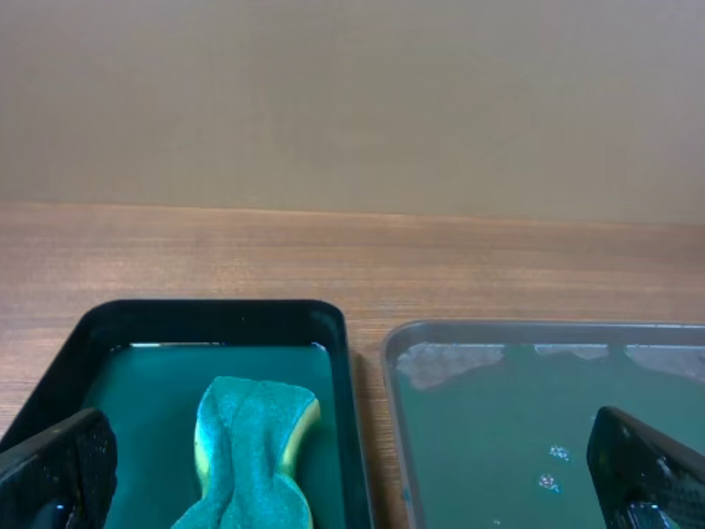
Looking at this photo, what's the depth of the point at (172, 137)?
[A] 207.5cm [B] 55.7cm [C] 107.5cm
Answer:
[B]
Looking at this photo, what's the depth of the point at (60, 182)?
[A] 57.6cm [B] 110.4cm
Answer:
[A]
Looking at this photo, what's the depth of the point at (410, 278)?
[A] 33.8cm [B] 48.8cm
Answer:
[B]
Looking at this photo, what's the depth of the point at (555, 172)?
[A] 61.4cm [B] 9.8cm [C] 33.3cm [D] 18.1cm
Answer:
[A]
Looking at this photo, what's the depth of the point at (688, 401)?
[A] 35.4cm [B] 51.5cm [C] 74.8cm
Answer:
[A]
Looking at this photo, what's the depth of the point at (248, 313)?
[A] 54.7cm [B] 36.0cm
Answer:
[B]
